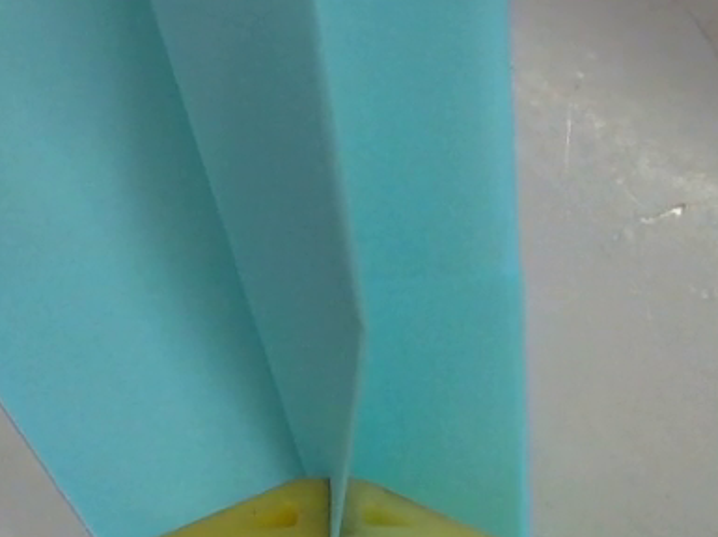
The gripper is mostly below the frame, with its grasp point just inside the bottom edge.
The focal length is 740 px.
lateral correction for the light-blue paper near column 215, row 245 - Left.
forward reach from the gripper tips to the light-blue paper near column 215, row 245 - 3.3 centimetres.
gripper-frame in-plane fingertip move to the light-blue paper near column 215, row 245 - Left: 1.8 centimetres and up: 2.3 centimetres.
